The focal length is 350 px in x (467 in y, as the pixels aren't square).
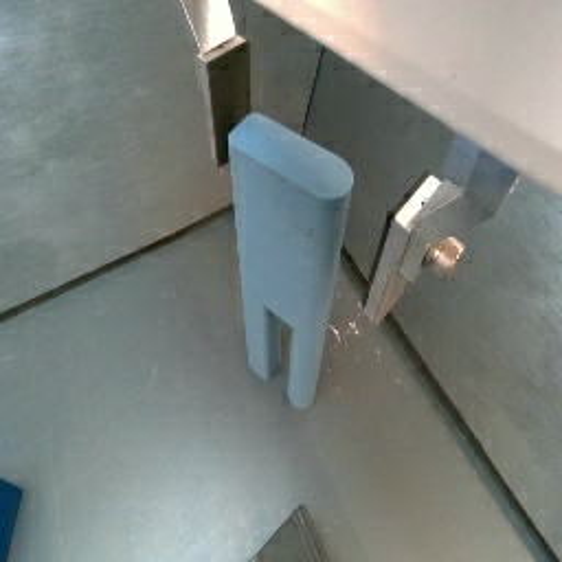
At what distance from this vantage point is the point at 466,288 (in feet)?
0.77

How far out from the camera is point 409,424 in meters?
0.24

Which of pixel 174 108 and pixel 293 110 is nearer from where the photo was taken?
pixel 174 108

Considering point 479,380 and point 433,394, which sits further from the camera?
point 433,394

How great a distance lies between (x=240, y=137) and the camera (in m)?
0.14

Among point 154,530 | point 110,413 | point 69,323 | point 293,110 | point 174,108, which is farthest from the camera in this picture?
point 293,110

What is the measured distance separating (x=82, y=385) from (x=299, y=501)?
6.59 inches

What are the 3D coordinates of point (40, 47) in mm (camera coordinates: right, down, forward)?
(-179, -136, 261)

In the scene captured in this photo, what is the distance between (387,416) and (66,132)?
29.5 centimetres

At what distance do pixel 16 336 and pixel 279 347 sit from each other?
209mm

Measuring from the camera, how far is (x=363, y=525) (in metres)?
0.21

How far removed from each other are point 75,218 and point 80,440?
0.438ft

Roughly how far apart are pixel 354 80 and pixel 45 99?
25.8 centimetres

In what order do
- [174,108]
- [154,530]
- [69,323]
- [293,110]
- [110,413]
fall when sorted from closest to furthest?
[154,530]
[110,413]
[69,323]
[174,108]
[293,110]

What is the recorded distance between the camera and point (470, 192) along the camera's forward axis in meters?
0.09

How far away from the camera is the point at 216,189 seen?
320 millimetres

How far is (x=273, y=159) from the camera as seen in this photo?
0.435 ft

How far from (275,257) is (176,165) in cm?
18.2

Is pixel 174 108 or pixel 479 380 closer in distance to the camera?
pixel 479 380

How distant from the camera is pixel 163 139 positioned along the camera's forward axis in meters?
0.30

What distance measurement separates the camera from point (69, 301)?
283mm

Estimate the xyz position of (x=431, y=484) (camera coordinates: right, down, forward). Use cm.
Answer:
(10.2, 9.7, 22.0)

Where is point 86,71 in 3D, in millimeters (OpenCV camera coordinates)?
(-150, -128, 273)
